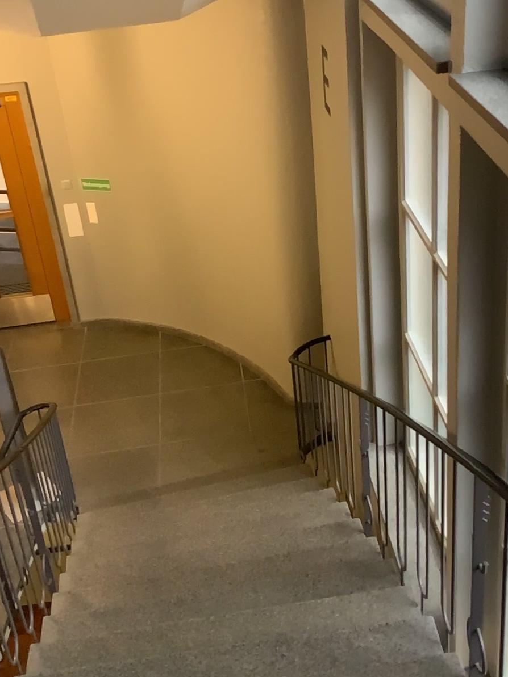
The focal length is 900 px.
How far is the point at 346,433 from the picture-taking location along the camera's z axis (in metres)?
4.83

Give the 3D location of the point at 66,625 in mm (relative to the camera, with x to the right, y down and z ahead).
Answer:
(-807, 1232, 4060)

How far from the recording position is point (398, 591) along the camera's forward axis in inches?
158

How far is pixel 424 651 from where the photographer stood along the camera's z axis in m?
3.39

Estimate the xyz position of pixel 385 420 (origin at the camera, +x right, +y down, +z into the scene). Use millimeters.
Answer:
(630, 393, 4337)

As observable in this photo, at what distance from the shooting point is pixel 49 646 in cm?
383

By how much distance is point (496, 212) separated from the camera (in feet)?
10.1

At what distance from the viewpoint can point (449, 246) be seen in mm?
3703

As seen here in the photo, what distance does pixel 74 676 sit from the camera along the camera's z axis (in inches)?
139

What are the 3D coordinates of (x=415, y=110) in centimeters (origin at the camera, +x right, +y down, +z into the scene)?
(73, -104, 401)

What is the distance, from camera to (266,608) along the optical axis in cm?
398

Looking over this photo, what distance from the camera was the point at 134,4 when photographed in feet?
14.9
